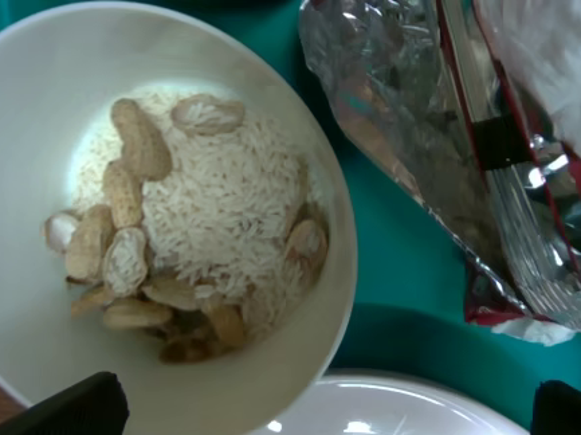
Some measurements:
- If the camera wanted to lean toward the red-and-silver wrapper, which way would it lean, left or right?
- right
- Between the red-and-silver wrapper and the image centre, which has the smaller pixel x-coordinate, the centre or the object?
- the centre
